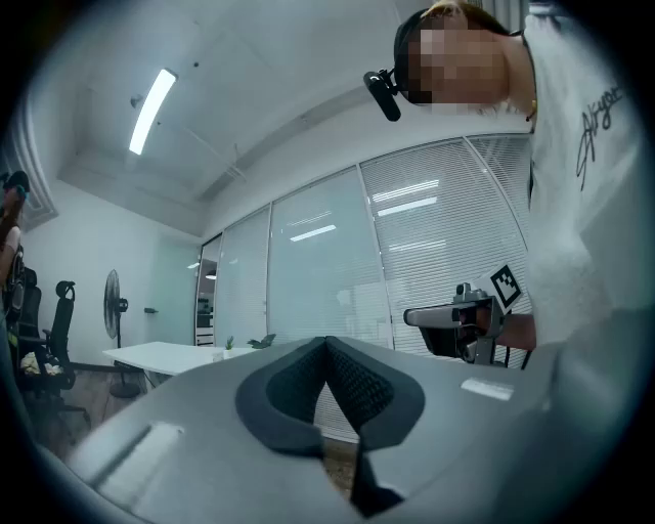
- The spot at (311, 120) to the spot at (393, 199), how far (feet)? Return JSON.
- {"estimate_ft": 6.1}
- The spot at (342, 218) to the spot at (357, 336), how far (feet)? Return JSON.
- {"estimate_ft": 3.1}
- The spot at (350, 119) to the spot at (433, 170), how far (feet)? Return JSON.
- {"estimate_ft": 4.6}
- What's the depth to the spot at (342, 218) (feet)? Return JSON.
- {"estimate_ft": 4.3}
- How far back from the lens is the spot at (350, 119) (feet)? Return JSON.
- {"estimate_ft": 5.3}
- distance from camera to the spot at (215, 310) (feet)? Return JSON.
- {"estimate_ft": 6.0}
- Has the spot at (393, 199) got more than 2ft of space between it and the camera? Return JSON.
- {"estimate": true}
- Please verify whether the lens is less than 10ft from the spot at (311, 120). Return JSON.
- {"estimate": true}
